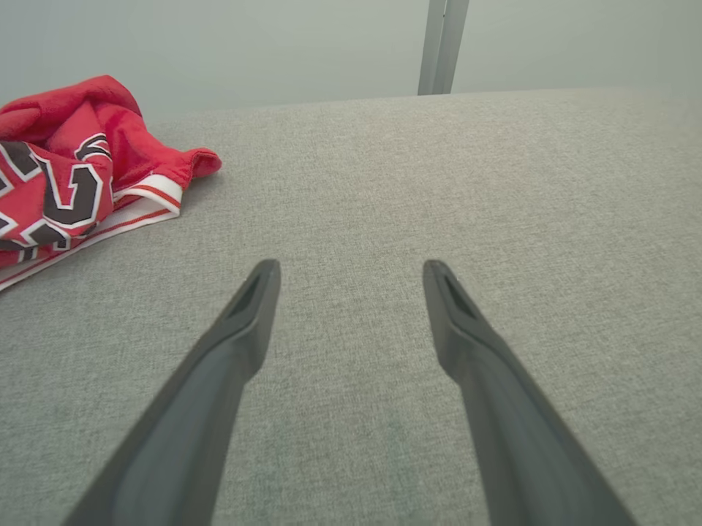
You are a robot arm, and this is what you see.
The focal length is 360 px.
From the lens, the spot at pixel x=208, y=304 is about 0.189 metres away.
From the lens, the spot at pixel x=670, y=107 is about 0.394 metres away.
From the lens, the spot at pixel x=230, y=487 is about 0.138 metres away.
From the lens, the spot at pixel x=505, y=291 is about 0.200 metres away.
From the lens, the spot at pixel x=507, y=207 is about 0.247 metres away.
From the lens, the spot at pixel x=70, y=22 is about 0.510 metres away.
